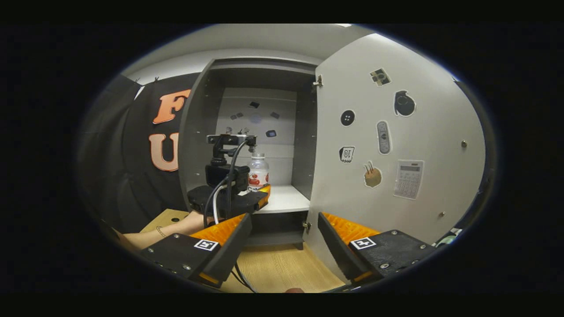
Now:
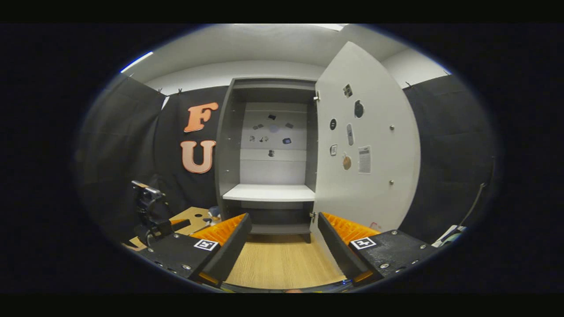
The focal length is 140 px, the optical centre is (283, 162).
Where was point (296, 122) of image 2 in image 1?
[283, 111]
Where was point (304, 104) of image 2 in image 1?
[294, 91]
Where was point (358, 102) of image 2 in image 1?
[402, 93]
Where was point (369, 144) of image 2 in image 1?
[421, 159]
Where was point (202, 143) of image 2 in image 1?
[172, 136]
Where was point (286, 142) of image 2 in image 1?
[270, 135]
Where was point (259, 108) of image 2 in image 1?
[240, 94]
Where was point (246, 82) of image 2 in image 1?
[227, 63]
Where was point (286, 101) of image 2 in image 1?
[272, 87]
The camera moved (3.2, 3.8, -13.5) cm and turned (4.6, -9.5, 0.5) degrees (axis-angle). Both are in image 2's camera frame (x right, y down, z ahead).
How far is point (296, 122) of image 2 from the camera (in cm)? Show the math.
In image 1: (283, 111)
Lens distortion: too large to triangulate
Depth by eye ~ 85.4 cm
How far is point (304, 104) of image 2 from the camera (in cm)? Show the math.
In image 1: (294, 91)
Lens distortion: too large to triangulate
Depth by eye ~ 84.4 cm
